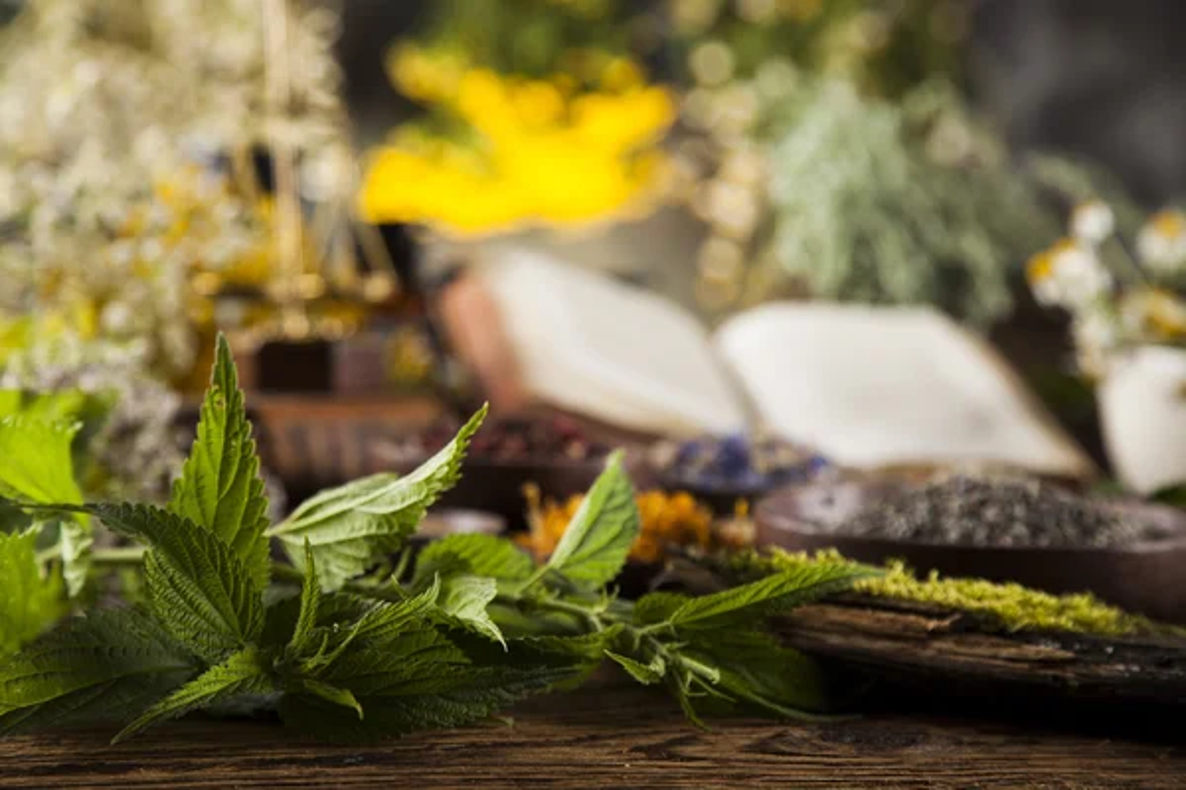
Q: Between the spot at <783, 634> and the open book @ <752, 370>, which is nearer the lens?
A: spot at <783, 634>
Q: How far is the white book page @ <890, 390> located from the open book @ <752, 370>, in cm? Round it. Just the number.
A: 7
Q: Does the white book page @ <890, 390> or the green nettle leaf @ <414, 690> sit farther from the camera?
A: white book page
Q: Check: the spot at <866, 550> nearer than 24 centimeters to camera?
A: No
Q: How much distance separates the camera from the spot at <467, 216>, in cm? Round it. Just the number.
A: 146
